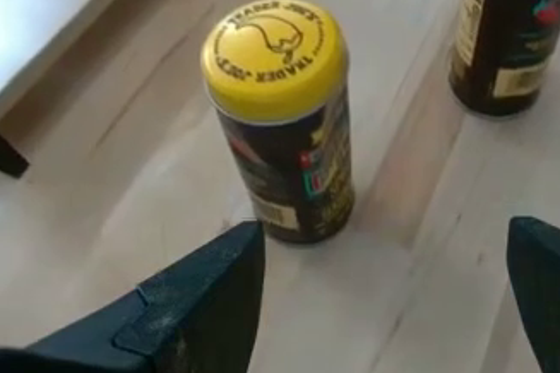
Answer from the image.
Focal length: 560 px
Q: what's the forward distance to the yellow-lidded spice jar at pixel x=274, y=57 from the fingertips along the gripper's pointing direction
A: roughly 80 mm
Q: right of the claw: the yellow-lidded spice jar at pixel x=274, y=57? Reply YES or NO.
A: NO
